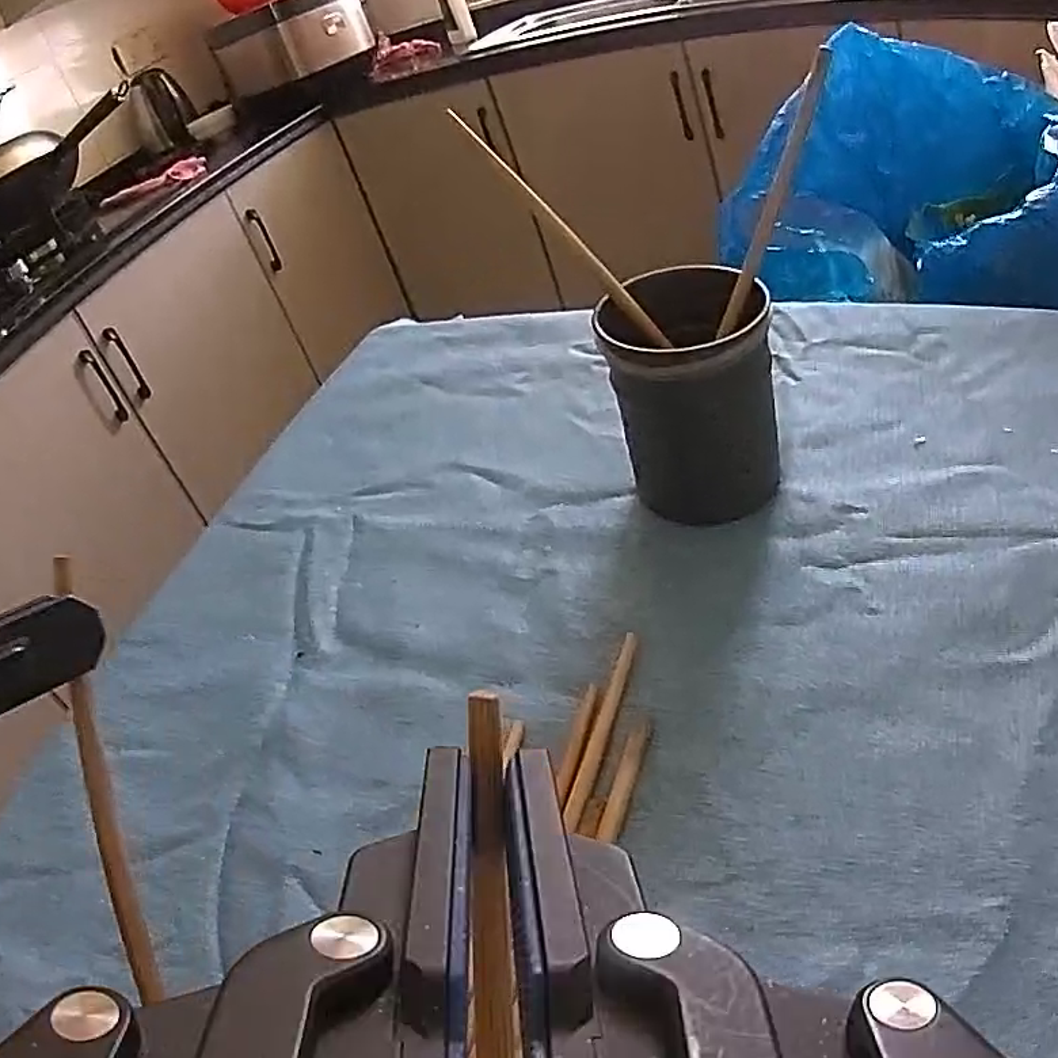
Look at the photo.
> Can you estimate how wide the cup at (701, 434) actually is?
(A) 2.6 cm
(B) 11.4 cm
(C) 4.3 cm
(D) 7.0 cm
(D)
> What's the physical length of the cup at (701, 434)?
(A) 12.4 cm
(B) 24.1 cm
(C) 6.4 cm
(A)
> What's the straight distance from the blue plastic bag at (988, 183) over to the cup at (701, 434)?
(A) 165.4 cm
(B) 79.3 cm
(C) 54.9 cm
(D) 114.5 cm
(C)
